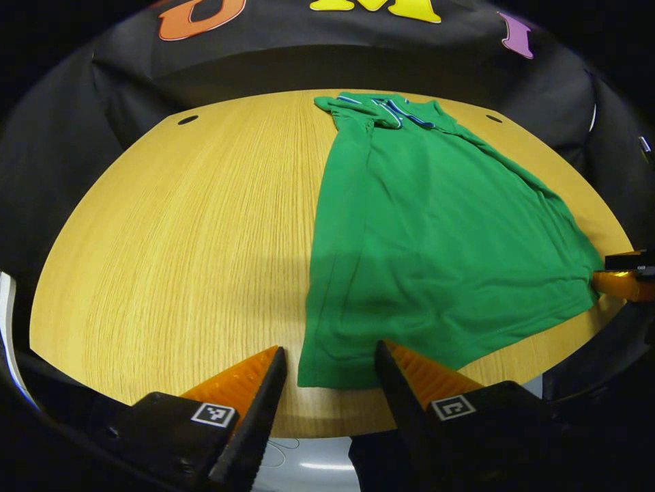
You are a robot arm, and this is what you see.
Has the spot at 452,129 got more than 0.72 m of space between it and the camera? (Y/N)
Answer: N
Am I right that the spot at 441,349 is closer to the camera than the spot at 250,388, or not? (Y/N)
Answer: N
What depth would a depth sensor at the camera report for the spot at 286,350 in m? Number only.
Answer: 0.130
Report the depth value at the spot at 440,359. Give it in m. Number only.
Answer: 0.122
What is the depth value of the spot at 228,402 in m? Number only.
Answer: 0.063
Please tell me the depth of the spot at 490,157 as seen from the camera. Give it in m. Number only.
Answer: 0.264
